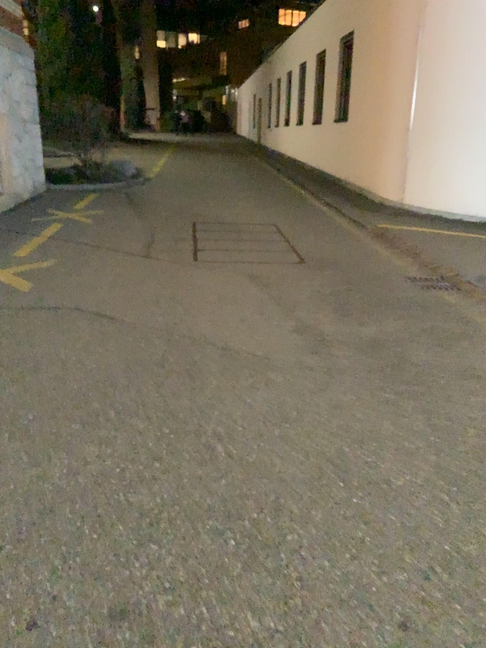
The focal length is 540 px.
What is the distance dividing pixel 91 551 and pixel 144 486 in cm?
38

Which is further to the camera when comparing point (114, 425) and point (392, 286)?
point (392, 286)

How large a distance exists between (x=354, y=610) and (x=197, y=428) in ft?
3.75

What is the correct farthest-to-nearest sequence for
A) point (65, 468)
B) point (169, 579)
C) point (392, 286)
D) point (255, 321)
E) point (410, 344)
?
point (392, 286)
point (255, 321)
point (410, 344)
point (65, 468)
point (169, 579)

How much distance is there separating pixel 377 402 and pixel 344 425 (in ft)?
1.06

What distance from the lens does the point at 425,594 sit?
1.74m

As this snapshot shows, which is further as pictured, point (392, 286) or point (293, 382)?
point (392, 286)

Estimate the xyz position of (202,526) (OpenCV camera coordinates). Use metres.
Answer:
(-0.14, 0.76, 1.98)

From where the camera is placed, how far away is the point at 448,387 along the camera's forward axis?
309cm

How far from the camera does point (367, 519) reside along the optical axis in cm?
206

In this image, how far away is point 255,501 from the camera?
212 cm

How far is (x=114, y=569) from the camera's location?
1.77 m

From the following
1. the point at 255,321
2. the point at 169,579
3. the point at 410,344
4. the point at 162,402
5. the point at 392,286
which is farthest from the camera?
the point at 392,286

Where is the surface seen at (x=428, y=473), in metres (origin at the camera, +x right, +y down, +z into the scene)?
(0.80, 0.67, 2.34)

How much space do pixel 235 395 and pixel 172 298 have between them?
160 centimetres

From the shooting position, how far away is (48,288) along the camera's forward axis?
14.3ft

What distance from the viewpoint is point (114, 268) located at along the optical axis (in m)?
4.97

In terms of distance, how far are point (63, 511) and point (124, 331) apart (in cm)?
174

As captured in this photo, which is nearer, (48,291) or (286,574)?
(286,574)

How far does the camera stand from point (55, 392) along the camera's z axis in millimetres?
2834

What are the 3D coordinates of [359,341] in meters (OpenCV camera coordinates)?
(0.80, 0.17, 3.68)

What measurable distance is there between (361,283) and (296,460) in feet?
9.53

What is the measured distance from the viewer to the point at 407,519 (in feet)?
6.79
